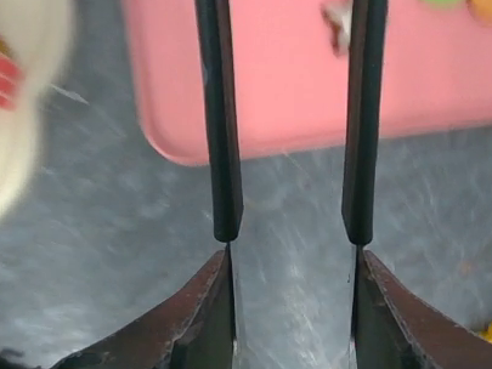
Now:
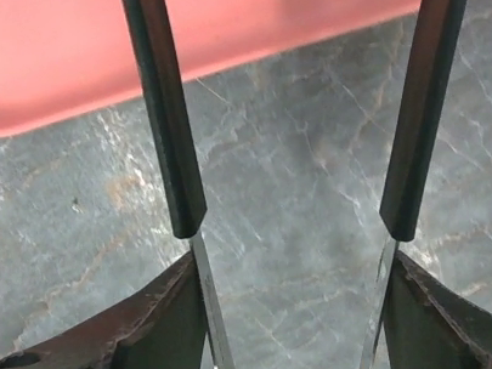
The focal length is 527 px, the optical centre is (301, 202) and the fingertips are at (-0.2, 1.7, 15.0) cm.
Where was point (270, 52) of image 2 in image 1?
[324, 146]
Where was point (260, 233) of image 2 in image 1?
[305, 241]
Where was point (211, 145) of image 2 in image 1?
[288, 188]
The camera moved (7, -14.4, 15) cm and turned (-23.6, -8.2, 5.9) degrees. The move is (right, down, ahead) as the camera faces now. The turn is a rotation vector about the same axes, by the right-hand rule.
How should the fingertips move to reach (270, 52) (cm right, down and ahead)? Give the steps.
Match in image 1: (324, 146)
Lens distortion: small
With the camera's turn undone = (324, 146) rotated by (23.6, 8.2, -5.9) degrees = (391, -108)
Shift in y = -108 - 52 = -160 px
Pixels from centre = -108 - 202 = -310 px
Depth = (focal length * move down - pixels from centre * move ahead) / shift = (527 * (-14.4) - (-310) * 15) / (-160) = (-7588.8 - (-4650)) / (-160) = -2938.8 / (-160) = 18.4 cm
Right of the camera = (x - centre x) * depth / focal length = (270 - 301) * 18.4 / 527 = -1.1 cm
Down from the camera = (y - centre y) * depth / focal length = (52 - 202) * 18.4 / 527 = -5.2 cm
Offset = (right, down, depth) - fingertips = (-1.1, -5.2, 18.4) - (-0.2, 1.7, 15.0) = (-0.9, -6.9, 3.4) cm
Would closing now pinch that exact spot? no
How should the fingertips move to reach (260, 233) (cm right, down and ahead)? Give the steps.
Match in image 1: (305, 241)
Lens distortion: small
With the camera's turn undone = (305, 241) rotated by (23.6, 8.2, -5.9) degrees = (377, 11)
Shift in y = 11 - 233 = -222 px
Pixels from centre = 11 - 202 = -191 px
Depth = (focal length * move down - pixels from centre * move ahead) / shift = (527 * (-14.4) - (-191) * 15) / (-222) = (-7588.8 - (-2865)) / (-222) = -4723.8 / (-222) = 21.3 cm
Right of the camera = (x - centre x) * depth / focal length = (260 - 301) * 21.3 / 527 = -1.7 cm
Down from the camera = (y - centre y) * depth / focal length = (233 - 202) * 21.3 / 527 = 1.3 cm
Offset = (right, down, depth) - fingertips = (-1.7, 1.3, 21.3) - (-0.2, 1.7, 15.0) = (-1.5, -0.4, 6.3) cm
Would closing now pinch that exact spot? no
